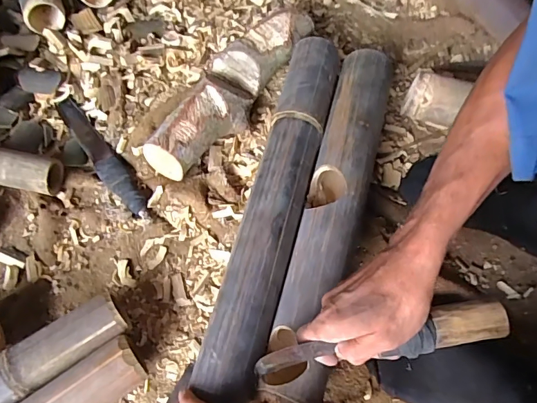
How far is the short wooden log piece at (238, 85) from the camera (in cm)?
62.5
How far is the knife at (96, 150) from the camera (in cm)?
62.3
